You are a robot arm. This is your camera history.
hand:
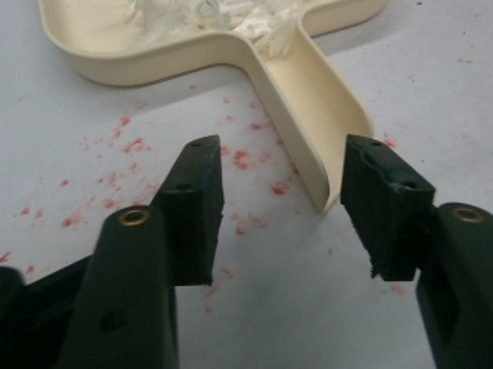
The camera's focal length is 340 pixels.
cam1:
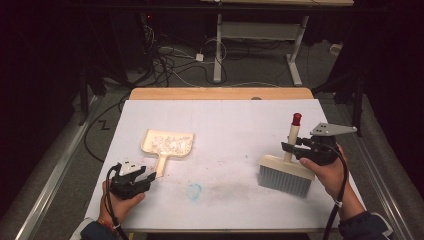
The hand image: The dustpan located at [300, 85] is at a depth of 151 mm.
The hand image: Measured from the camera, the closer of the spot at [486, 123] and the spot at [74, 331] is the spot at [74, 331].
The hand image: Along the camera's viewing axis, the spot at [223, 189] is 128 mm out.
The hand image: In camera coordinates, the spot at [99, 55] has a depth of 138 mm.
